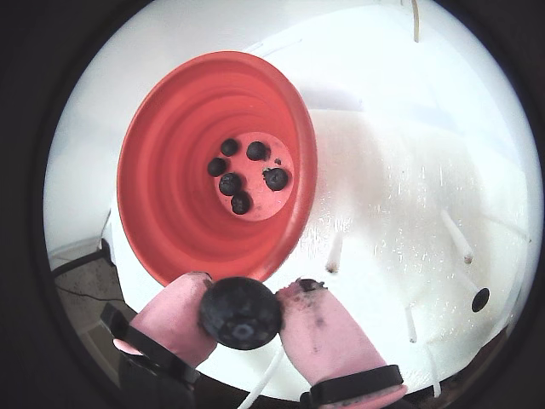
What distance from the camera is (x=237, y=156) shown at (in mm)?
230

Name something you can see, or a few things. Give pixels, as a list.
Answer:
- cup [169,169]
